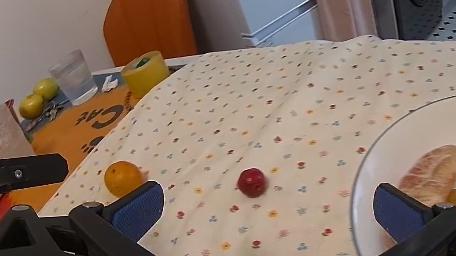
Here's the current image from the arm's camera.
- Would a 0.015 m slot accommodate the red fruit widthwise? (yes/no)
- no
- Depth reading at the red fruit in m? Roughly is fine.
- 0.28 m
